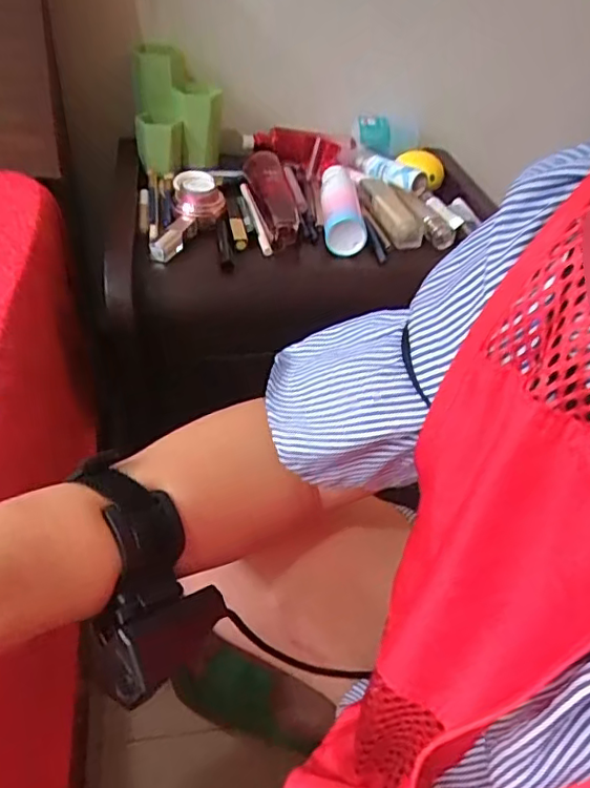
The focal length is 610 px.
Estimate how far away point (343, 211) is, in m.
0.708
